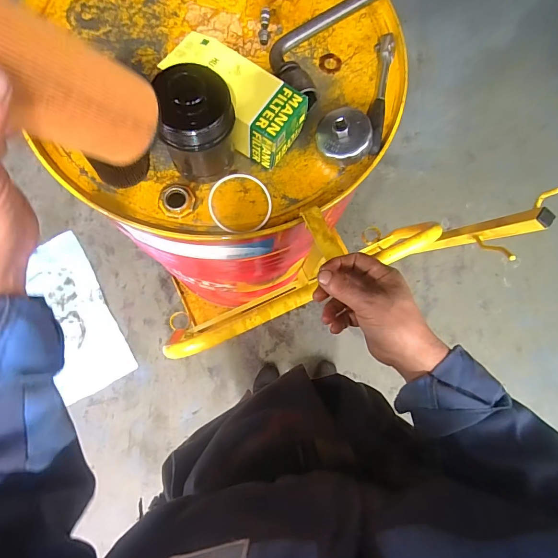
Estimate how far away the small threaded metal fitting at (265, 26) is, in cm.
55.5
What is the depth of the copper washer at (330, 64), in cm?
56.0
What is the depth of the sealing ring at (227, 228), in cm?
50.3
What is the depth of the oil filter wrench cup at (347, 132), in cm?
49.9
